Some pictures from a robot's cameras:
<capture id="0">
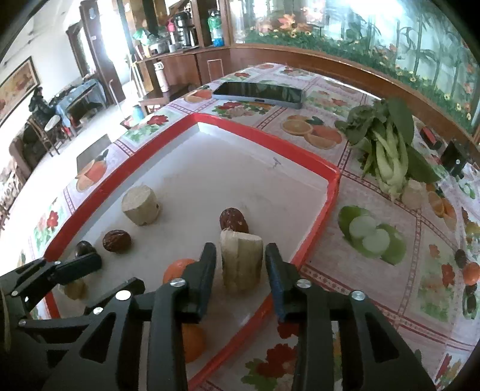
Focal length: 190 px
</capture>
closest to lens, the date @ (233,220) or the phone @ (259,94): date
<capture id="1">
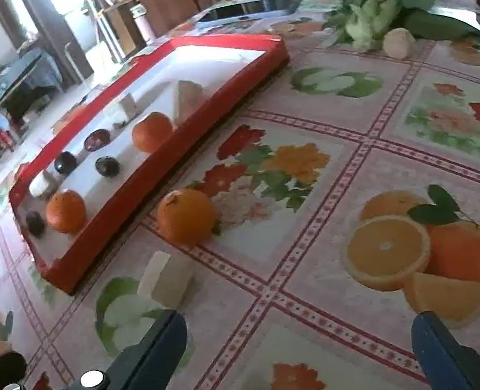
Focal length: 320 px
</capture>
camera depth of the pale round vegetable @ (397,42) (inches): 9.6
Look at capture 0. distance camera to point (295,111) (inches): 10.3
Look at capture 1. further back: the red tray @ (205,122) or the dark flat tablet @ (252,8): dark flat tablet
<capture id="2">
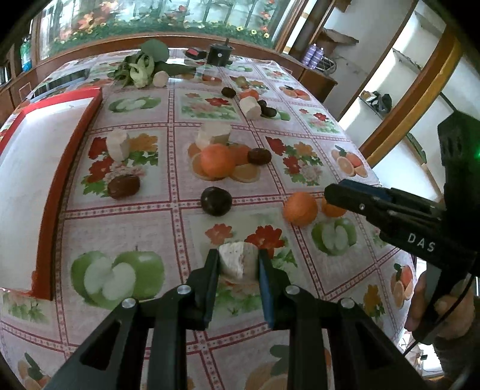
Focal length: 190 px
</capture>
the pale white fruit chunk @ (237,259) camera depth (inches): 4.0
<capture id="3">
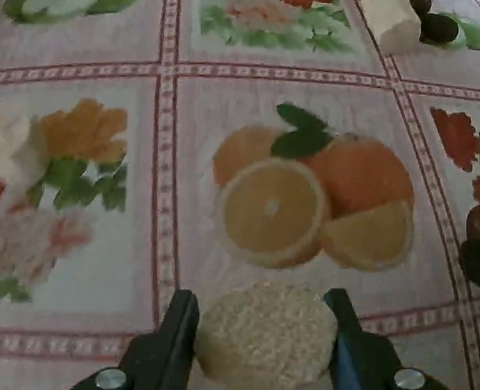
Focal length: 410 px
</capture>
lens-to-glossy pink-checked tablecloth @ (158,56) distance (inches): 7.3
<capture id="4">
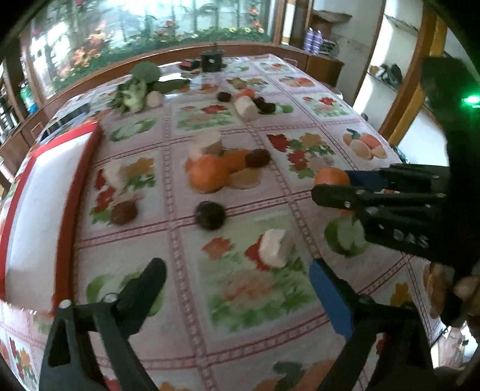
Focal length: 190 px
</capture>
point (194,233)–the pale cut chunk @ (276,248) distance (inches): 2.9
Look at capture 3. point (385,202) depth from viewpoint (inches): 6.5
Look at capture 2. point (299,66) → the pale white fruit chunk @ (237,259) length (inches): 58.9
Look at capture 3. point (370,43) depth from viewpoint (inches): 8.5
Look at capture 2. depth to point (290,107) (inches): 13.5
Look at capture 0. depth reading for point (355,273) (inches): 4.8
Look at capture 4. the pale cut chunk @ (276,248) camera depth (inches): 5.2
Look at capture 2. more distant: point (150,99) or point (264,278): point (150,99)
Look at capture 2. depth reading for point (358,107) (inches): 37.6
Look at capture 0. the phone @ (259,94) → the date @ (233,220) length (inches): 9.9
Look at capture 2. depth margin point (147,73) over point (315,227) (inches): 1.3
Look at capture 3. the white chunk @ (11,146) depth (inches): 4.9
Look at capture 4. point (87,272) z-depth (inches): 5.0
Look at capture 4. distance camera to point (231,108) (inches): 11.0
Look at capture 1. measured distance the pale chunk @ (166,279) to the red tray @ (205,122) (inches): 5.2
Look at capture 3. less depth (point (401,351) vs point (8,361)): point (8,361)
